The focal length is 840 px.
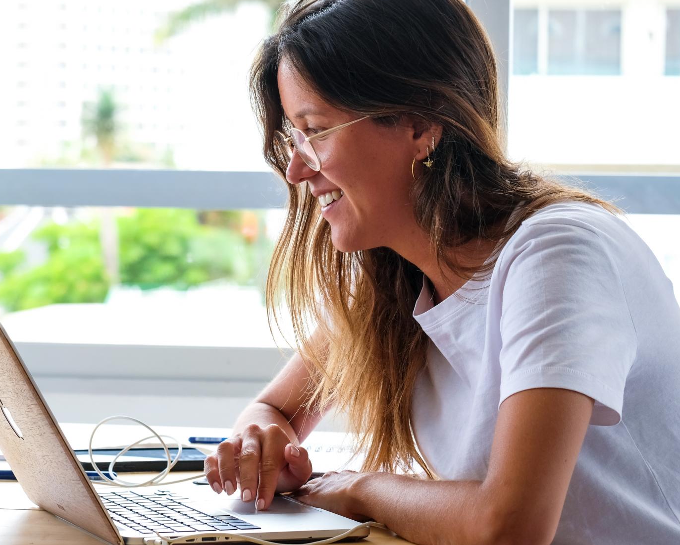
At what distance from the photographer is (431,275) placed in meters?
1.29

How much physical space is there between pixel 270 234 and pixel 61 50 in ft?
3.06

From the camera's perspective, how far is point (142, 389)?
7.86 ft

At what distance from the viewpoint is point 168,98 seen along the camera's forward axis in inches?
105

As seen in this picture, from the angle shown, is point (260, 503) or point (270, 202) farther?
point (270, 202)

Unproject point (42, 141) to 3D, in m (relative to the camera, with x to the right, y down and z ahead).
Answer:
(-0.94, -0.41, 2.68)

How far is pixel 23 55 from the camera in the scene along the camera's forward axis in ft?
8.75

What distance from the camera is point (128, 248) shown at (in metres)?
8.39

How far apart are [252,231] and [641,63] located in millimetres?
1276

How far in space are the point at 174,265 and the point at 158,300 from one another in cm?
530

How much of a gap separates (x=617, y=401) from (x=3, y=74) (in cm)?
238

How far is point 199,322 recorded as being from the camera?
265 cm

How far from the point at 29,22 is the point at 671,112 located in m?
1.95

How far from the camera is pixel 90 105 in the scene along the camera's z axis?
2.83 m

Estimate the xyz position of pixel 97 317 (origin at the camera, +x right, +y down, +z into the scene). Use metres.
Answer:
(-0.78, 0.14, 2.70)

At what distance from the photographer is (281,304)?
5.11ft

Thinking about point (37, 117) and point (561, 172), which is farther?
point (37, 117)

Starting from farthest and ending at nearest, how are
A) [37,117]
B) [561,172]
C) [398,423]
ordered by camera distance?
[37,117]
[561,172]
[398,423]

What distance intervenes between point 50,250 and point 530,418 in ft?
21.3

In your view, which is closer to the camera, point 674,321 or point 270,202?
point 674,321

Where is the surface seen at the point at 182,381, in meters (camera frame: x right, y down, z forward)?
(-0.45, 0.31, 2.40)

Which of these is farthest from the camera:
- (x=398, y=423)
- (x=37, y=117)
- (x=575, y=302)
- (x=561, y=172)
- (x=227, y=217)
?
(x=227, y=217)

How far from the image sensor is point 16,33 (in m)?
2.66
